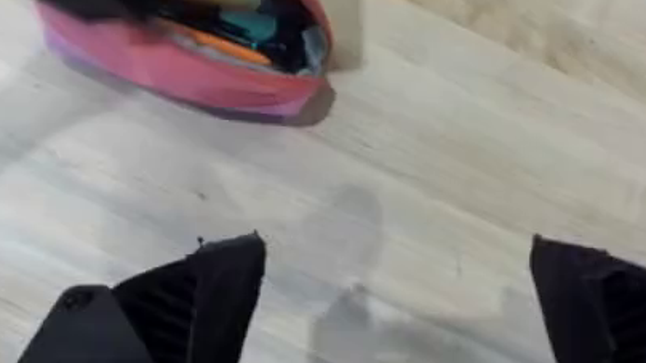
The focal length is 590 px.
(1) Depth to the spot at pixel [352, 61], please.
Solution: 18.5 in.
(2) Depth to the spot at pixel [339, 243], please.
Solution: 17.4 in.
(3) Depth to the spot at pixel [194, 141], please.
Solution: 18.4 in.
(4) Depth to the spot at pixel [64, 93], please.
Solution: 19.0 in.
(5) Depth to the spot at pixel [386, 218], please.
Solution: 17.4 in.
(6) Depth to the spot at pixel [531, 146], please.
Solution: 17.5 in.
(7) Find the depth of the spot at pixel [56, 187].
Solution: Depth: 18.4 in.
(8) How far is the spot at pixel [194, 141] from the spot at pixel [386, 218]?
Solution: Close to 6.2 in.
